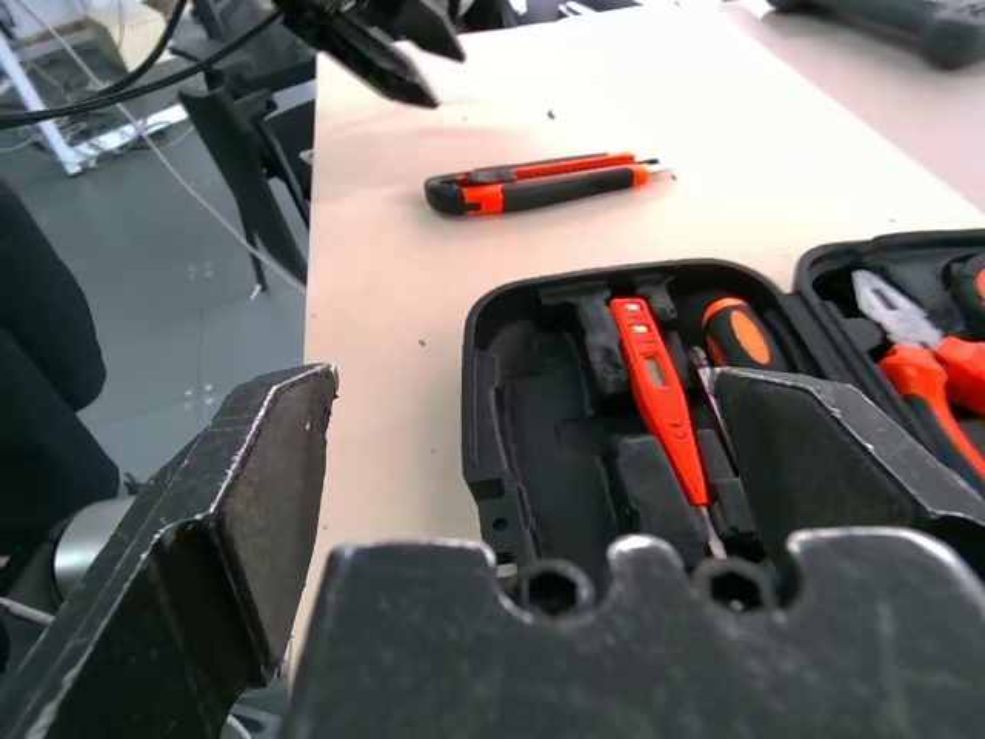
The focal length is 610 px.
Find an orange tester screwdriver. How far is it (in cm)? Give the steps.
Location: (657, 391)
Edges: (653, 434), (690, 420)
Span in the image = sqrt((690 - 653)^2 + (434 - 420)^2) = 40 px
Physical span ≈ 1.5 cm
Distance = focal length * physical span / span in the image = 610 * 1.5 / 40 = 22.9 cm
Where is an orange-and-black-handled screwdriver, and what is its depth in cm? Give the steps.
Location: (741, 342)
Edges: (712, 357), (763, 326)
Span in the image = sqrt((763 - 712)^2 + (357 - 326)^2) = 60 px
Physical span ≈ 2.5 cm
Distance = focal length * physical span / span in the image = 610 * 2.5 / 60 = 25.4 cm
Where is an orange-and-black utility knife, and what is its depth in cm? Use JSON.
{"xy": [511, 188], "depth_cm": 36.7}
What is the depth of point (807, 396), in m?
0.076
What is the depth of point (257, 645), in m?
0.067
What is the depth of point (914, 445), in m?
0.066
